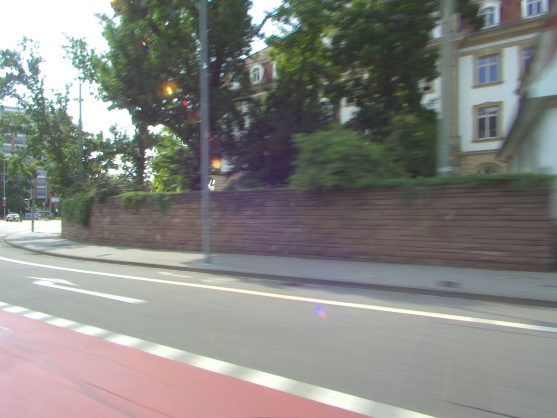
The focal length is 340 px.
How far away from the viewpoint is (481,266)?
9394 millimetres

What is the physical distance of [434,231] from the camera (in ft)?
32.6

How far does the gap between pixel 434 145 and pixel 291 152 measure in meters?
6.03

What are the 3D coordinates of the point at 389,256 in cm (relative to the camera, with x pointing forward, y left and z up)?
(1047, -335, -139)

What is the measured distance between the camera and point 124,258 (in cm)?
1227

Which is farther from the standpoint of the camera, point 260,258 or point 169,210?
point 169,210

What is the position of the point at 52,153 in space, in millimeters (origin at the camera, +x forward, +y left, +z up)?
(28446, 19323, 4576)

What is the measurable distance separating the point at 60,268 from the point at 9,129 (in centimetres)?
2445

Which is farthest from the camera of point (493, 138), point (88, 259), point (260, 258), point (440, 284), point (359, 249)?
point (493, 138)

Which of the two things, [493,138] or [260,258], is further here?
[493,138]

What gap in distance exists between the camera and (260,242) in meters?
12.6

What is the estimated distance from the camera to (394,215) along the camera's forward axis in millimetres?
10426

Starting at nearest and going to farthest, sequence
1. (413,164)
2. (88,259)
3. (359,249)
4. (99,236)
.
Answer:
(359,249)
(88,259)
(413,164)
(99,236)

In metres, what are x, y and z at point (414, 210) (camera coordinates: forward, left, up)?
(10.15, -3.94, -0.05)

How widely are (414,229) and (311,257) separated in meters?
3.33

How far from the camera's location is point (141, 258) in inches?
475

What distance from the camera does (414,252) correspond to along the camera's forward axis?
1017cm

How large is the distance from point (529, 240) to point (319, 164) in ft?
20.1

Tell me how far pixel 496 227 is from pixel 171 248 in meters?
11.8

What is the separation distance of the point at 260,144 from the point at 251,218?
3.66 metres

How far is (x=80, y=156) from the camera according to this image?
27.9m

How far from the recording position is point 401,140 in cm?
1477

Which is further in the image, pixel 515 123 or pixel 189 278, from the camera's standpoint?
pixel 515 123
